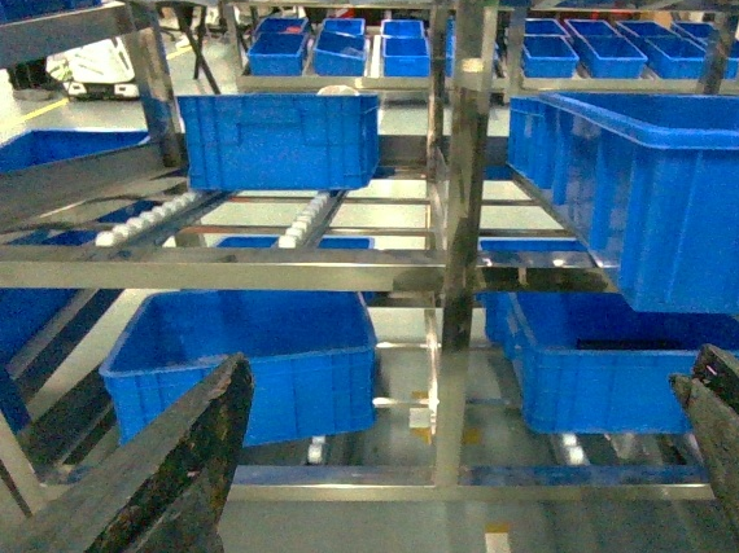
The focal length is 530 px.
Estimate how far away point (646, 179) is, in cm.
47.1
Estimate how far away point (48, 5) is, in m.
0.936
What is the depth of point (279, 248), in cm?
66.5
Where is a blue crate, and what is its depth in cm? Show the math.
Position in the image: (254, 141)
Opposite edges: (278, 94), (280, 189)
Span in the image = sqrt((280 - 278)^2 + (189 - 94)^2) = 95 px
Real span ≈ 15.4 cm
Distance from the camera = focal length * real span / span in the image = 530 * 15.4 / 95 = 85.9 cm
